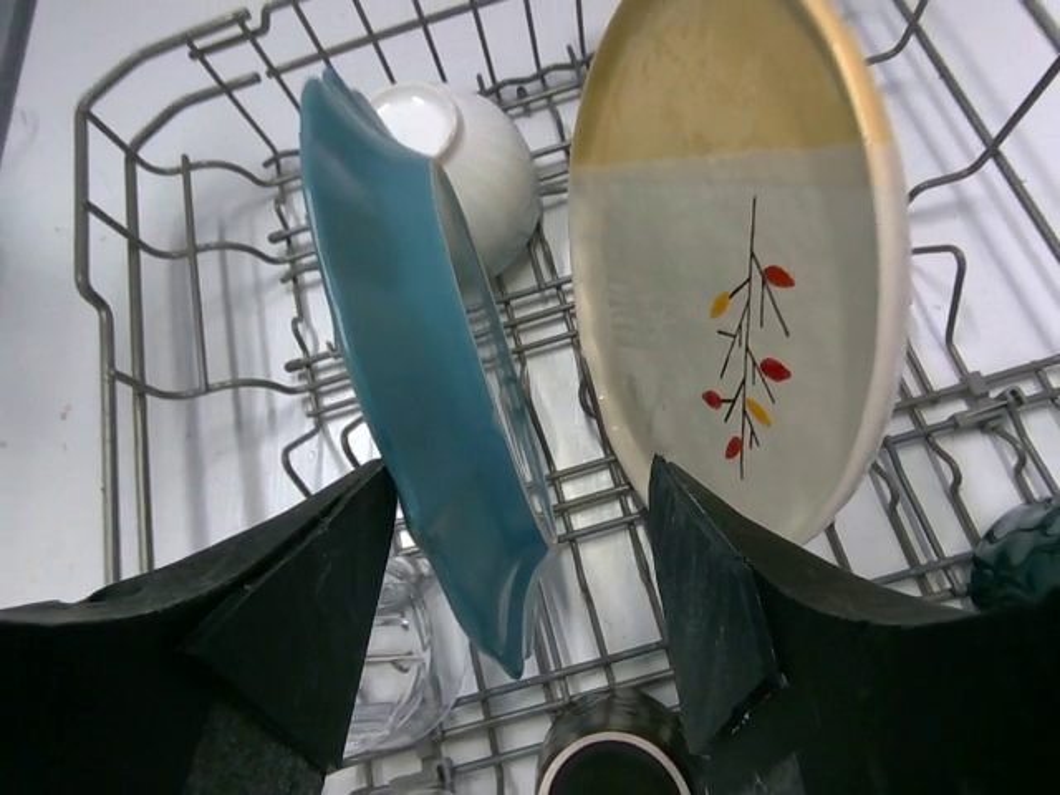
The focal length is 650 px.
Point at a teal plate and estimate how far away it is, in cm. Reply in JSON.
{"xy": [409, 298], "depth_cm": 16.2}
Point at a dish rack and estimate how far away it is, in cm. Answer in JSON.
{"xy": [222, 380], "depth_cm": 37.1}
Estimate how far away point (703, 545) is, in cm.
9.6
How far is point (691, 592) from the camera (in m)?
0.103
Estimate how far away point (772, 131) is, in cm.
18.3
